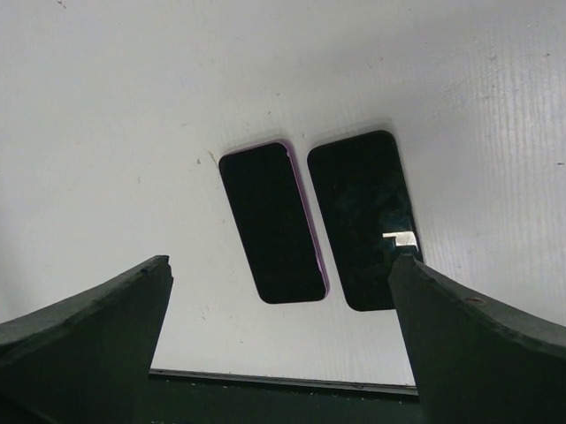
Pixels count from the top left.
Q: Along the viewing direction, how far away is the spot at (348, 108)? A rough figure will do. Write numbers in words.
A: Thirty centimetres
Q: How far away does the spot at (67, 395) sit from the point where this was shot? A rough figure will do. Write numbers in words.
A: Six centimetres
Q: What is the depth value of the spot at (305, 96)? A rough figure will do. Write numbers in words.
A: Thirty-one centimetres
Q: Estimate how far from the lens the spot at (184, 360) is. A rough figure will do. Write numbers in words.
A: Forty-four centimetres
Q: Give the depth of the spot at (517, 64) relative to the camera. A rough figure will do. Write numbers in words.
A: Twenty-five centimetres
